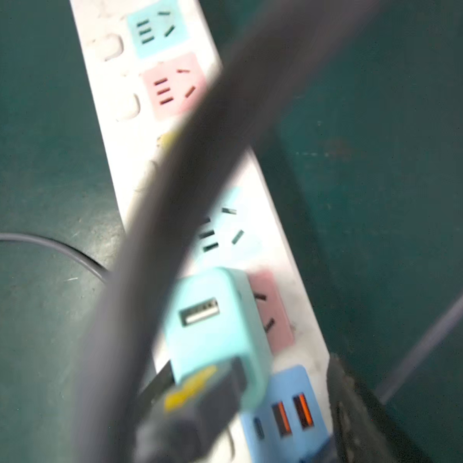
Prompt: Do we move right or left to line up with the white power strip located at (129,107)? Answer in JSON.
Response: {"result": "left"}

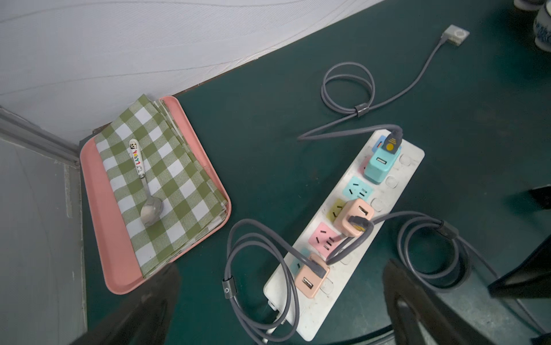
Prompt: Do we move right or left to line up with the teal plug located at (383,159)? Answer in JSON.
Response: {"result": "right"}

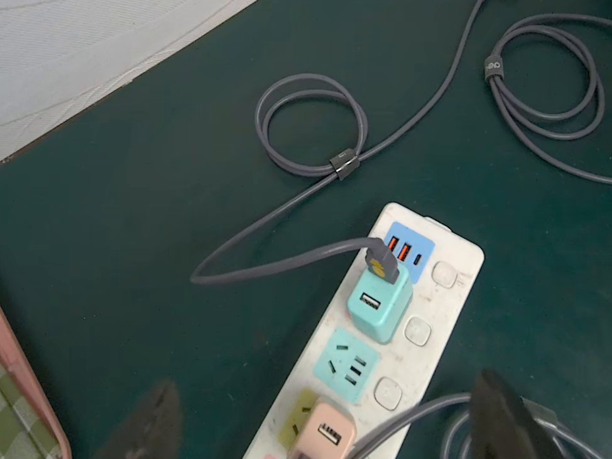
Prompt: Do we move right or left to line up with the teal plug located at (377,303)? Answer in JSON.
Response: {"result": "right"}

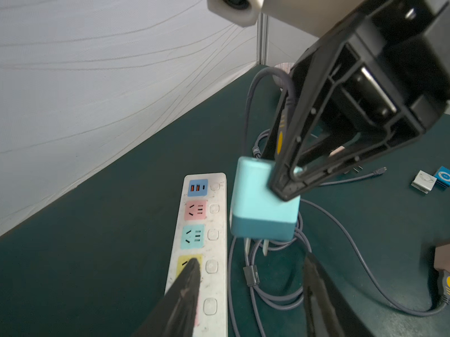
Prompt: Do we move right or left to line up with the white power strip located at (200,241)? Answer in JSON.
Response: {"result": "left"}

